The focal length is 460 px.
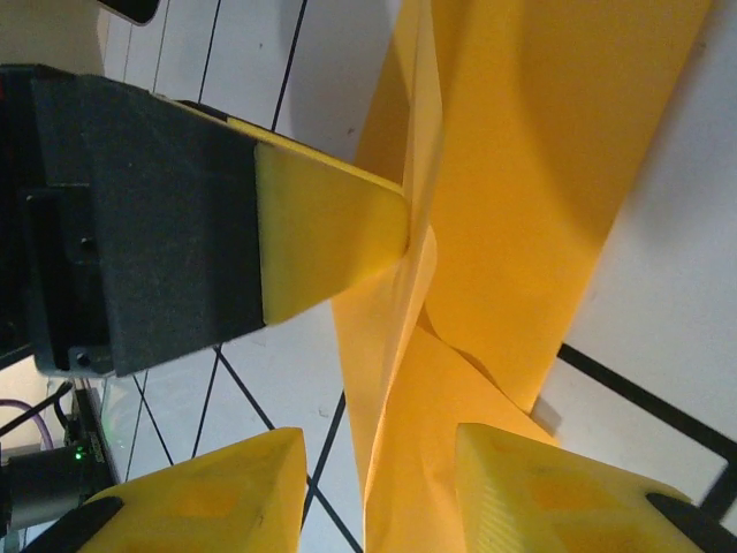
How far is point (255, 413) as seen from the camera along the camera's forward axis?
215 millimetres

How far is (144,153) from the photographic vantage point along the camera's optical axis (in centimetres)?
7.2

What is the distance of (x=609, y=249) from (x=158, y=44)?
370mm

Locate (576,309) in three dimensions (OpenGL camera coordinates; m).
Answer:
(0.048, -0.006, -0.105)

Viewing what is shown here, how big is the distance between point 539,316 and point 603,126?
0.151 ft

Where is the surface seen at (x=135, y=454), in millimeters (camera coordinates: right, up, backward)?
(-182, -135, -353)

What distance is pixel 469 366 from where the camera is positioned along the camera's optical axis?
12.5cm

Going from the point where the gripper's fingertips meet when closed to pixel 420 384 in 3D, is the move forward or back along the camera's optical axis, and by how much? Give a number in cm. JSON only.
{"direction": "forward", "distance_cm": 4.4}

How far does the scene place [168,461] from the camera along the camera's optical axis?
29.9cm

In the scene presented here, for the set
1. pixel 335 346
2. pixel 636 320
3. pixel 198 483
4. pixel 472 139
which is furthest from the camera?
pixel 335 346

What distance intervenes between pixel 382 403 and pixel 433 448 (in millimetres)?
20

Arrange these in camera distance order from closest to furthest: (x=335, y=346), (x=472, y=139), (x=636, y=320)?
(x=636, y=320), (x=472, y=139), (x=335, y=346)

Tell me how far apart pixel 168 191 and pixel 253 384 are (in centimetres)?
15.7

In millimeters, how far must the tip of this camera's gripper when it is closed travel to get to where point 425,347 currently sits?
47

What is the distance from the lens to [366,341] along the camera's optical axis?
0.158 metres

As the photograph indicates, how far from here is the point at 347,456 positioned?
6.46 inches

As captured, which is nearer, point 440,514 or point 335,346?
point 440,514

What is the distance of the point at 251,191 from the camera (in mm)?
82

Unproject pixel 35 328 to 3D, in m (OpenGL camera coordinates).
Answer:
(-0.067, -0.010, -0.091)

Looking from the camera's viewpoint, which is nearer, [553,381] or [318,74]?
[553,381]

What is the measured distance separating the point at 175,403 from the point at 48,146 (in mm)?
246

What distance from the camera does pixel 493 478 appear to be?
0.221 ft

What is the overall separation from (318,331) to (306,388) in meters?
0.025

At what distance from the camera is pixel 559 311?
10.8 cm

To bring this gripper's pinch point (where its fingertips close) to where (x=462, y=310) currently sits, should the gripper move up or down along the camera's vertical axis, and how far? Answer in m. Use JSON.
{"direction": "up", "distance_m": 0.026}

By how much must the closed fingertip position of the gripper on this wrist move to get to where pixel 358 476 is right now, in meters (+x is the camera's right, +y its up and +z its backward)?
(-0.005, -0.034, -0.066)

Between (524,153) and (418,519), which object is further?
(418,519)
